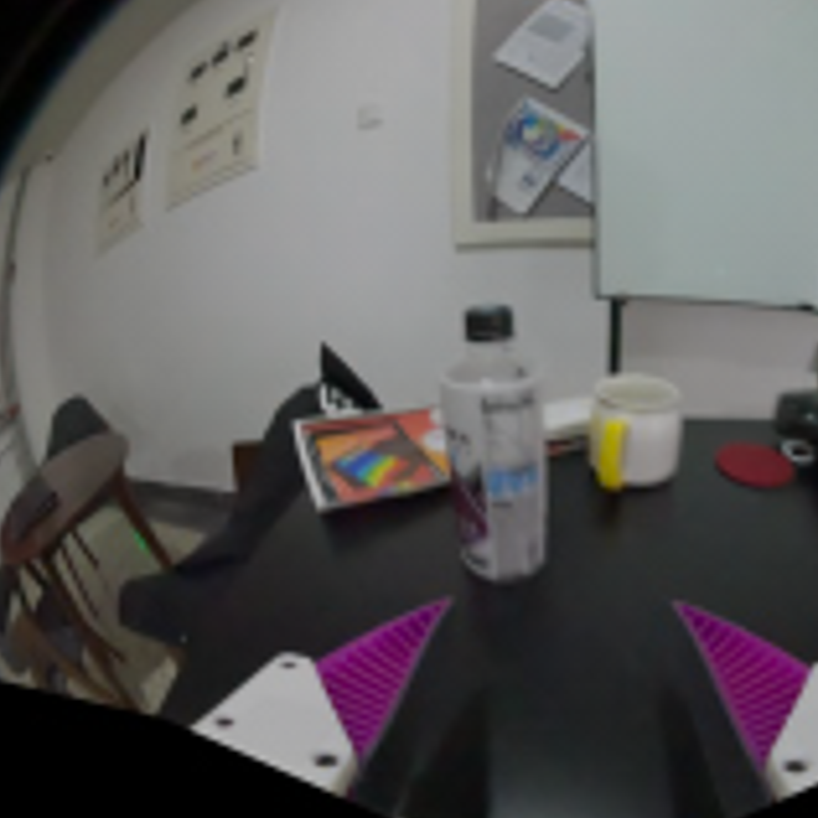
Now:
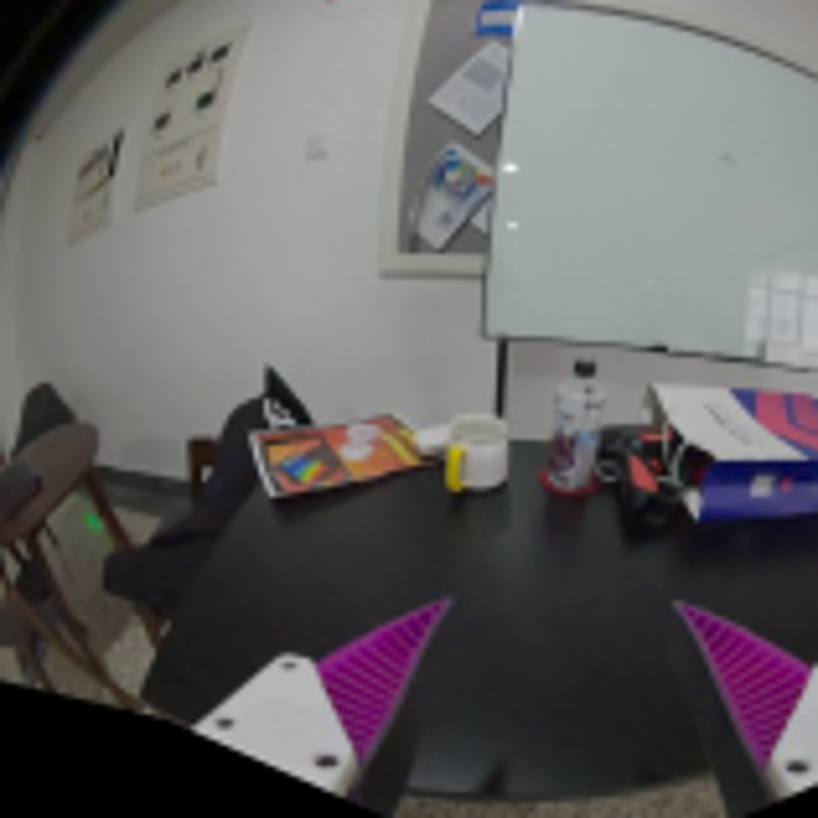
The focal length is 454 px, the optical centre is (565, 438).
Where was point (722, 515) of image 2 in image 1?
out of view
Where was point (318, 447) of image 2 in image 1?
[390, 438]
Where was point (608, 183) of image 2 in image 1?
[725, 118]
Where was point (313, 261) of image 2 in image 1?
[375, 239]
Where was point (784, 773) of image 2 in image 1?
on the gripper
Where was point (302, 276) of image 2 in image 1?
[363, 258]
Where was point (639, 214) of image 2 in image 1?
[764, 153]
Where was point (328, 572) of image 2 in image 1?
hidden
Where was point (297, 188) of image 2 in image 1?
[350, 162]
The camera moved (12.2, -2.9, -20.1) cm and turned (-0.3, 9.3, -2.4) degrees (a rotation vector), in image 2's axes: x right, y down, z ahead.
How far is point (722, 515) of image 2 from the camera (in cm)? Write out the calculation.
Same point in image 1: out of view, so can't triangulate
Depth by eye ~ 63.3 cm
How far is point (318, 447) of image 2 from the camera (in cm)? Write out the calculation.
Same point in image 1: (390, 438)
Lens distortion: too large to triangulate
Depth by eye ~ 67.5 cm
